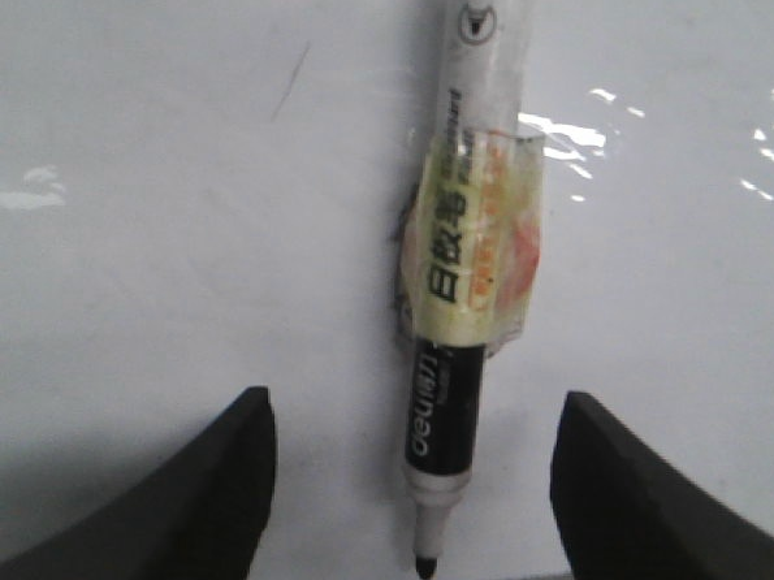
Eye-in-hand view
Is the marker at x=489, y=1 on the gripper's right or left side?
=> Right
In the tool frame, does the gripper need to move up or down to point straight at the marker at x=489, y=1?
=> Up
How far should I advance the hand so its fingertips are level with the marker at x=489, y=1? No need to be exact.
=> Approx. 2 cm
